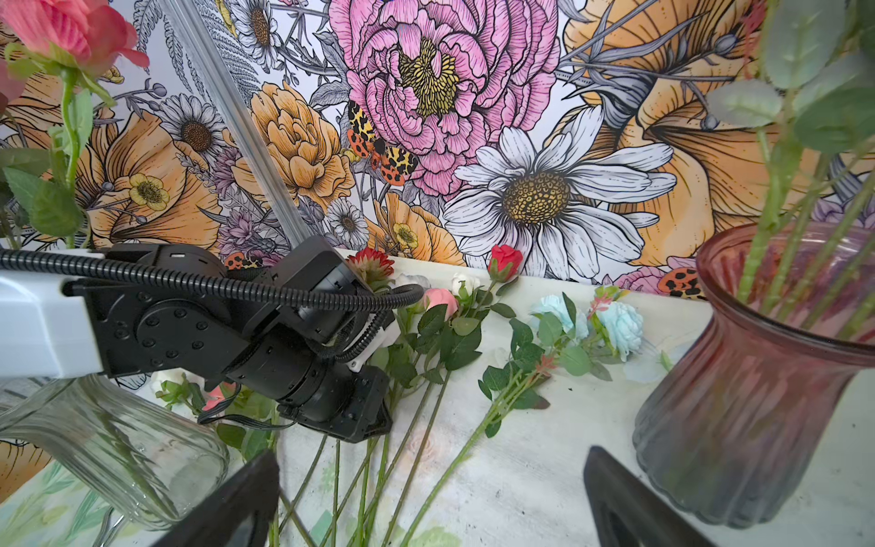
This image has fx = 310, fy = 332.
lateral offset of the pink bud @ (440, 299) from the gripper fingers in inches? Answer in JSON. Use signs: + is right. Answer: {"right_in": 0.5}
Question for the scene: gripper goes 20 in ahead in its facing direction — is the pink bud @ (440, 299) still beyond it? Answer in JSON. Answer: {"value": false}
